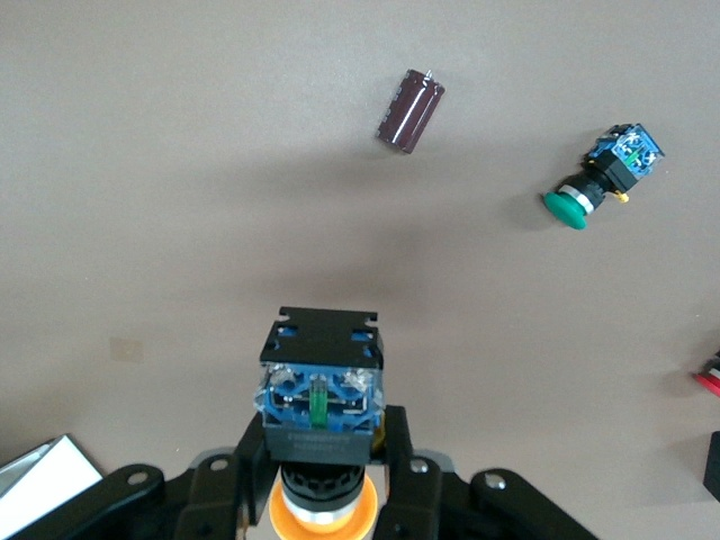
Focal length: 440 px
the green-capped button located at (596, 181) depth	32 cm
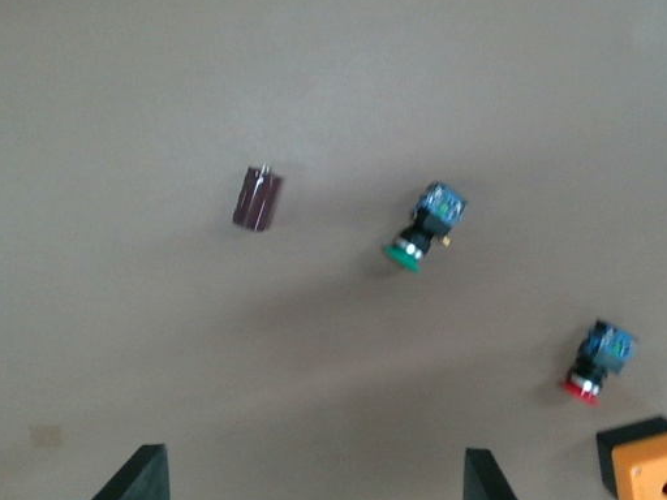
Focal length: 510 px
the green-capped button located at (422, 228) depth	45 cm
